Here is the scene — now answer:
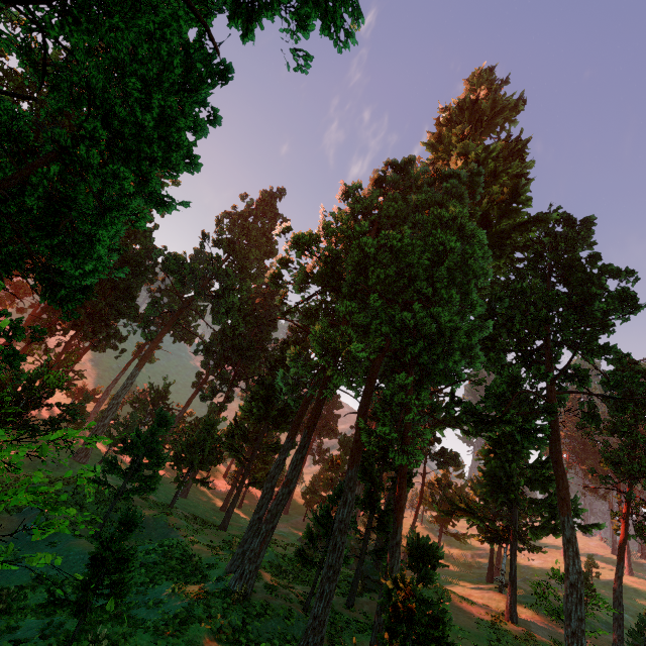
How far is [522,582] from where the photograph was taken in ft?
144

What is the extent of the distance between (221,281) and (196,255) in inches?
832

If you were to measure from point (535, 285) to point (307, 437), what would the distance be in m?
18.1

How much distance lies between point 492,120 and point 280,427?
1845 inches

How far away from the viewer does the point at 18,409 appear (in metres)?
22.0

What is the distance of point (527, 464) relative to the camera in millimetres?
29219

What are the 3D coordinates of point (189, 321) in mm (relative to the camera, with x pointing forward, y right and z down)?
(59406, -24598, -278)

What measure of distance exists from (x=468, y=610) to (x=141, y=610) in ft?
80.5

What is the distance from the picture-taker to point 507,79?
47.6 meters

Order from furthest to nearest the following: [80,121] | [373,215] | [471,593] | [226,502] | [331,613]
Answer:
[226,502]
[471,593]
[373,215]
[331,613]
[80,121]

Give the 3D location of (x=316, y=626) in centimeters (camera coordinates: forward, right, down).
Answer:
(1305, -27, 1225)

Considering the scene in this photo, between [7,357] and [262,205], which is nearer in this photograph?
[7,357]

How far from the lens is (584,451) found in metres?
62.7

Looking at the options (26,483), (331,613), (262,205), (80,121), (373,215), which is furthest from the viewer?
(262,205)

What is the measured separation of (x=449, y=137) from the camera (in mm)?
41125

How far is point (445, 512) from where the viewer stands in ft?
95.6

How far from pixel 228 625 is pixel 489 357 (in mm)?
20885

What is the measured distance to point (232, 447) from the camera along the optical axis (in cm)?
3008

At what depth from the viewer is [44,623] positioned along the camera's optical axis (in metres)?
11.3

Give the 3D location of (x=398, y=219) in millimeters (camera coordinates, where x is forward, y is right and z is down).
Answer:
(23594, 5493, -7557)

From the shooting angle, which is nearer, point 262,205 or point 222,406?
point 222,406

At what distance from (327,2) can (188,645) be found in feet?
68.0
